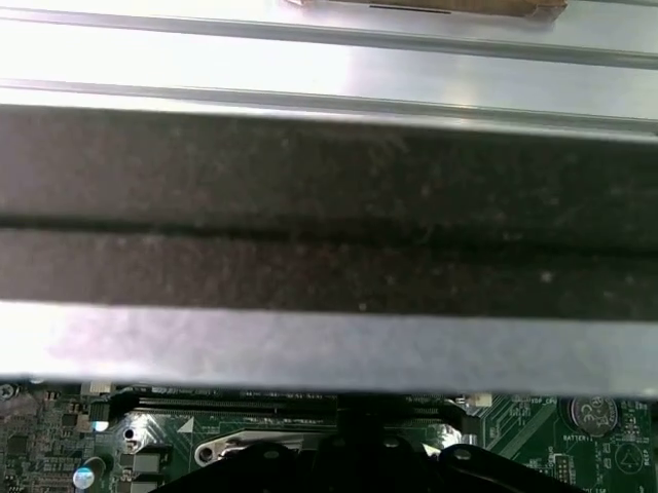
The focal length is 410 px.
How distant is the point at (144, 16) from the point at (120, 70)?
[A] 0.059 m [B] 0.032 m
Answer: B
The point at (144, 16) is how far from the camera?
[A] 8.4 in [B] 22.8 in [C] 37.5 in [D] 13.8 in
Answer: A
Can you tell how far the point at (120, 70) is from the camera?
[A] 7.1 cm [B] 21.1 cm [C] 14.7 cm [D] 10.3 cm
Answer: B
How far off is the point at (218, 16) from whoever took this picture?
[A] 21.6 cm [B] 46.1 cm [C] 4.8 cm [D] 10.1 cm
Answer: A
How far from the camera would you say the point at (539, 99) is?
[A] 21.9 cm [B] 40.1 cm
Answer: A
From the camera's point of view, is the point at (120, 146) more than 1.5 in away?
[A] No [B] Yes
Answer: A
